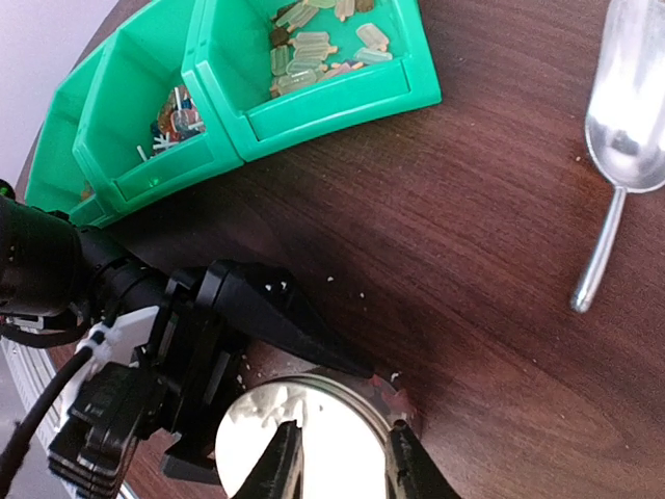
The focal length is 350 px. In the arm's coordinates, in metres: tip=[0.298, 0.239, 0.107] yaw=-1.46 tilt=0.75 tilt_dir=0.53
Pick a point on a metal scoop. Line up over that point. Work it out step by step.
Metal scoop: at (624, 127)
Going straight down, the gripper lands at: (373, 414)
Gap right in the picture ~ 0.141 m
Gap up in the picture ~ 0.126 m
Picture right, in the arm's axes = (cos(yaw), sin(yaw)) = (cos(-1.46), sin(-1.46)) = (0.111, -0.994)
Picture up, in the arm's axes = (-sin(yaw), cos(yaw)) = (0.994, 0.111)
Move = gap right * picture right + gap up * picture up = 0.141 * (0.111, -0.994) + 0.126 * (0.994, 0.111) = (0.141, -0.126) m
Target = tip + move = (0.298, 0.239) + (0.141, -0.126) = (0.439, 0.113) m
Distance to move = sqrt(0.141**2 + (-0.126)**2) = 0.189 m
Lined up to begin with (within 0.02 m)? 0.189 >= 0.02, so no
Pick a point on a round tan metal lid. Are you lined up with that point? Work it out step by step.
Round tan metal lid: at (343, 436)
Going straight down, the gripper lands at: (373, 414)
Gap right in the picture ~ -0.010 m
Gap up in the picture ~ -0.008 m
Picture right, in the arm's axes = (cos(yaw), sin(yaw)) = (cos(-1.46), sin(-1.46)) = (0.111, -0.994)
Picture up, in the arm's axes = (-sin(yaw), cos(yaw)) = (0.994, 0.111)
Move = gap right * picture right + gap up * picture up = -0.010 * (0.111, -0.994) + (-0.008) * (0.994, 0.111) = (-0.009, 0.009) m
Target = tip + move = (0.298, 0.239) + (-0.009, 0.009) = (0.289, 0.248) m
Distance to move = sqrt((-0.009)**2 + 0.009**2) = 0.013 m
Lined up (within 0.02 m)? 0.013 < 0.02, so yes
